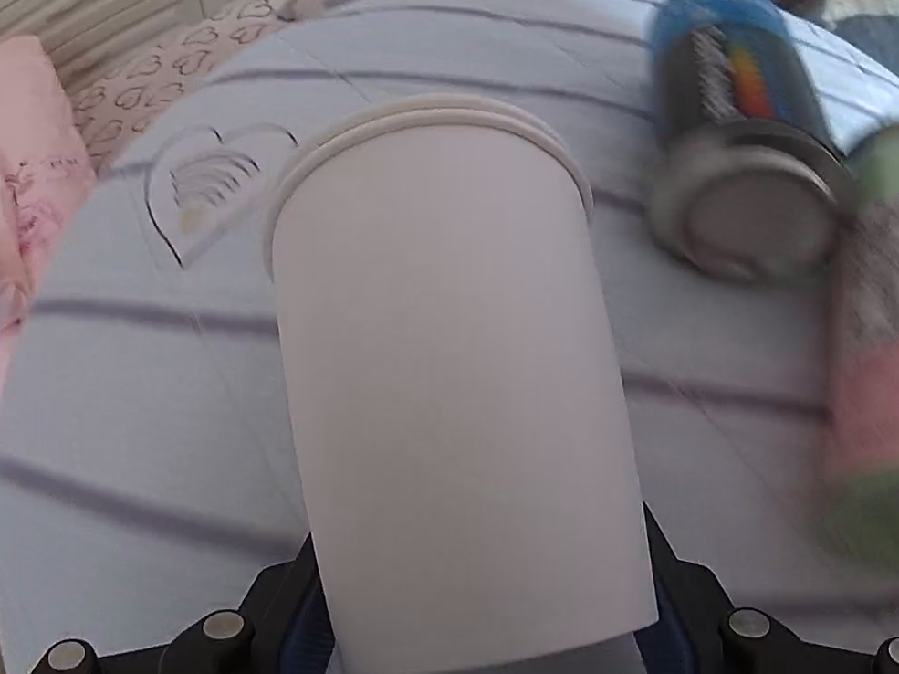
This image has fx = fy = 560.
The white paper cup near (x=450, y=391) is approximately fifty-seven millimetres in width.
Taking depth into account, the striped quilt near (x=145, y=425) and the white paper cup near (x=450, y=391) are one hundred three millimetres apart.
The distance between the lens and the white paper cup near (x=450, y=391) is eighty millimetres.
